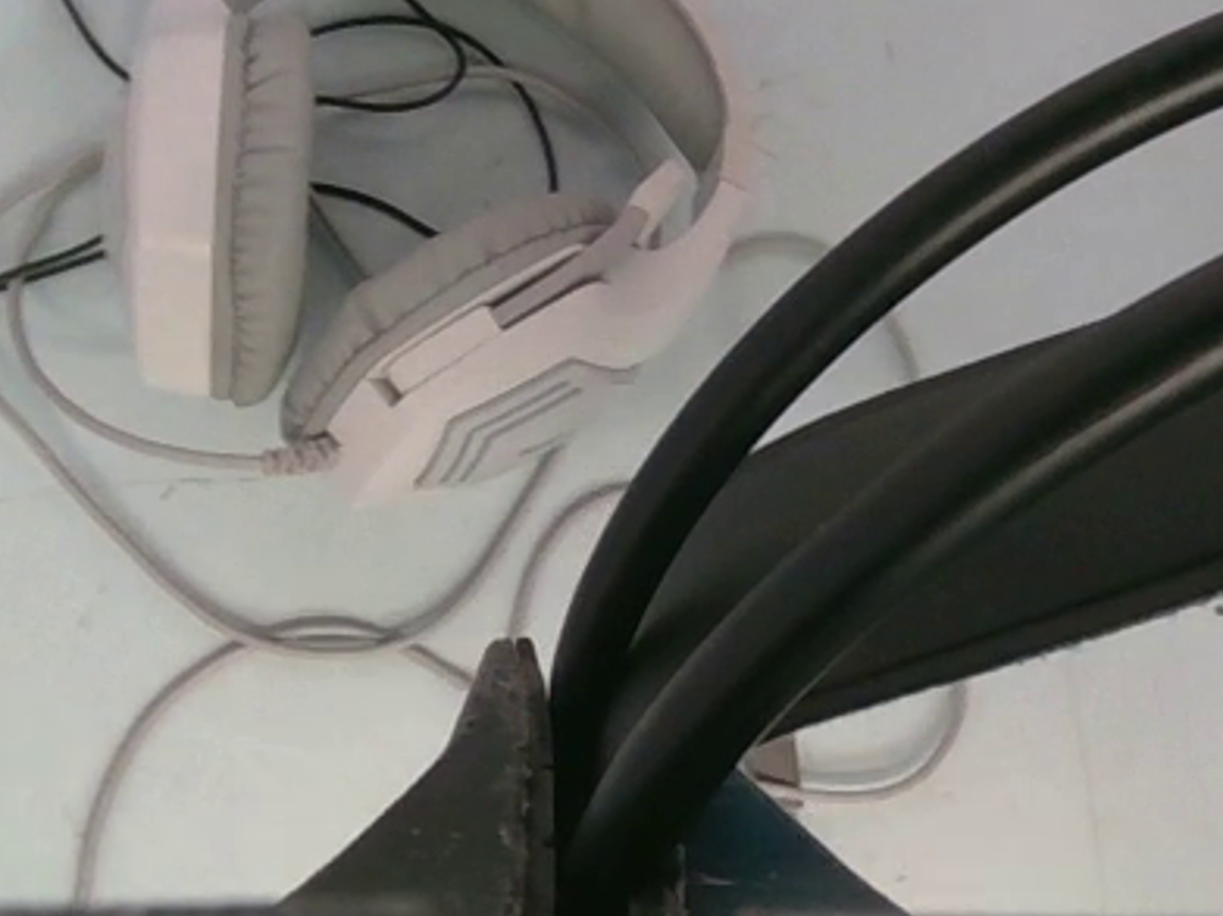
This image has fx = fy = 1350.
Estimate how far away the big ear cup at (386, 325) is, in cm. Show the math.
Physical size ≈ 9.5 cm
Edges: (285, 397), (571, 195)
Size in pixels = √((571 − 285)² + (397 − 195)²) = 350 px
Depth = focal length × physical size / size in pixels = 1350 × 9.5 / 350 = 36.6 cm
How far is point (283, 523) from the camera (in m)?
0.43
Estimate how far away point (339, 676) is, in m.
0.42
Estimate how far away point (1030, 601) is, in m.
0.10
